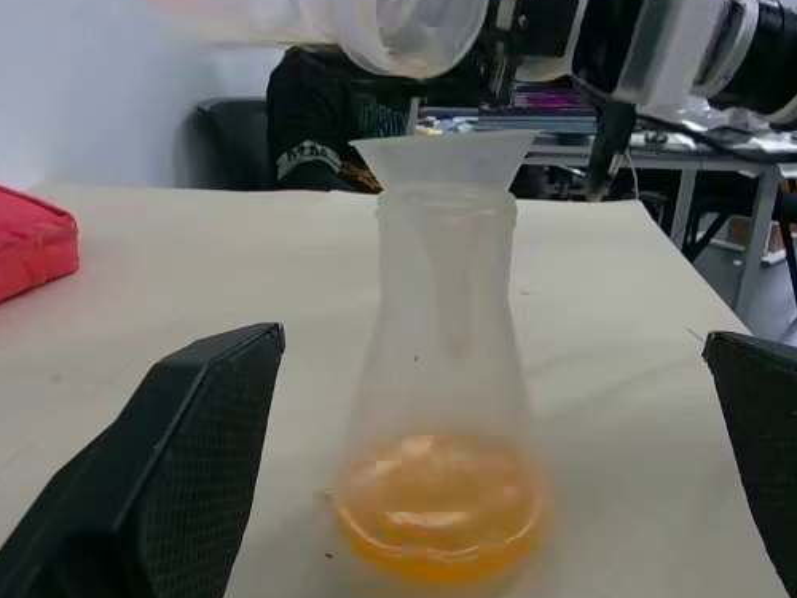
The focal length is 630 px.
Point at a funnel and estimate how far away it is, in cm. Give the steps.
Pixel: (490, 160)
Edges: (365, 161), (520, 161)
Size in the image = 520 − 365 = 155 px
Physical size ≈ 4.5 cm
Depth = focal length × physical size / size in the image = 630 × 4.5 / 155 = 18.3 cm
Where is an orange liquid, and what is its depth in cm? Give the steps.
Pixel: (397, 511)
Edges: (337, 507), (545, 507)
Size in the image = 545 − 337 = 208 px
Physical size ≈ 8.1 cm
Depth = focal length × physical size / size in the image = 630 × 8.1 / 208 = 24.5 cm
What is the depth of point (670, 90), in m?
0.230
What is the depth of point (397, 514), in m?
0.235
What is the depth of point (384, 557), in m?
0.223
